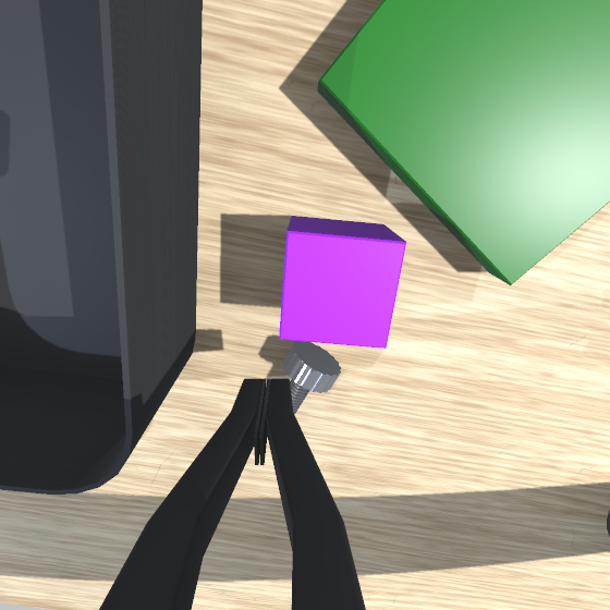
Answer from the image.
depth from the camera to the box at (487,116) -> 6 in
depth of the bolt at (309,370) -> 7 in
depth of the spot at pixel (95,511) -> 10 in
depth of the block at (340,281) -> 6 in
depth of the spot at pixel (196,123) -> 6 in
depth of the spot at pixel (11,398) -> 7 in
